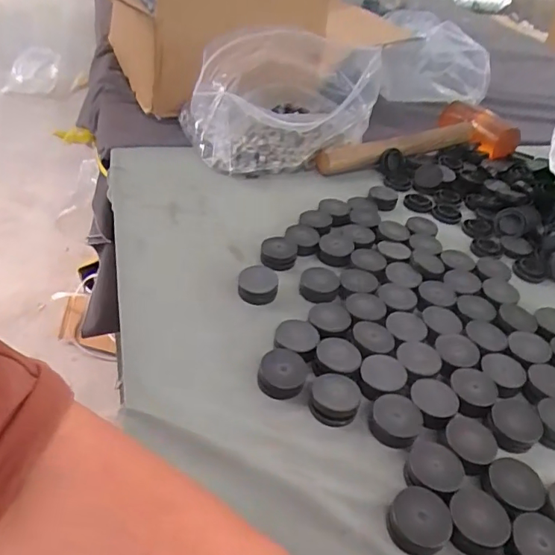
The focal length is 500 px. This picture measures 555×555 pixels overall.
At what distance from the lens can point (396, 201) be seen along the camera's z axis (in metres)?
0.58

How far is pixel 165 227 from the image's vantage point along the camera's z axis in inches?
19.52

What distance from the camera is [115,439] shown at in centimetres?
20.7

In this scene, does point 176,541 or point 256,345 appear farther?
point 256,345

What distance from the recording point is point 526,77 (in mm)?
1122

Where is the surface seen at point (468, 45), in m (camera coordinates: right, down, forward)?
(0.321, -0.391, 0.843)

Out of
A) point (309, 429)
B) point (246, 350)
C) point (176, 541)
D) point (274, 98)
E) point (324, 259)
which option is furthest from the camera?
point (274, 98)

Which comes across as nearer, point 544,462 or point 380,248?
point 544,462

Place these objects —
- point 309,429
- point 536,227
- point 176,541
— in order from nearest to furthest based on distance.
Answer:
point 176,541, point 309,429, point 536,227

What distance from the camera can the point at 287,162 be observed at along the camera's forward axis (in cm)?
61.3

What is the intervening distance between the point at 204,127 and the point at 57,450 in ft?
1.64

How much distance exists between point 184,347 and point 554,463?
0.887 ft

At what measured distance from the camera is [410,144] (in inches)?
25.73

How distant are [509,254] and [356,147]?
0.23m

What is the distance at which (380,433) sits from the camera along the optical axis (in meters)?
0.33

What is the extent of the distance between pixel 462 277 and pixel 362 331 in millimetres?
140

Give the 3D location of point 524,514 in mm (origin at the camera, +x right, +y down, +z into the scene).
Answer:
(143, 137, 290)

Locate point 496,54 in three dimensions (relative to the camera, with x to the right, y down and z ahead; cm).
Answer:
(47.6, -48.6, 108.8)

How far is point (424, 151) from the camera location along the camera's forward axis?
0.68 metres

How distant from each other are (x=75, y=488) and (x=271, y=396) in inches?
6.92

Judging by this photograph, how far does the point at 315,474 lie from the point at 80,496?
0.16 m

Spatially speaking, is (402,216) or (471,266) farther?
(402,216)

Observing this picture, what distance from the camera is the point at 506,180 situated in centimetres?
61.3
